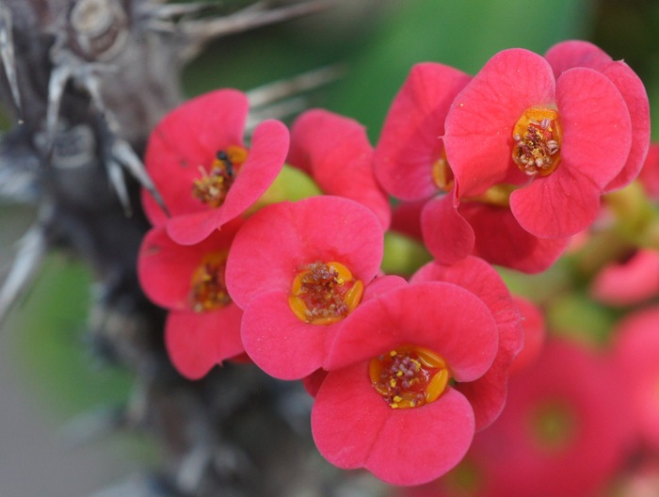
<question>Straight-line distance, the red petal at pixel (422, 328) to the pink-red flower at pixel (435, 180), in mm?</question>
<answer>14</answer>
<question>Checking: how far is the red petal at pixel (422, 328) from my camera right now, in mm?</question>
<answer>75</answer>
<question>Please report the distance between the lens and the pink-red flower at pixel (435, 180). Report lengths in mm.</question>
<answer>85</answer>
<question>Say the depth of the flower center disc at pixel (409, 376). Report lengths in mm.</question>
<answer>77</answer>
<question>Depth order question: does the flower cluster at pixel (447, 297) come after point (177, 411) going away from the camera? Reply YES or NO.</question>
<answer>NO</answer>
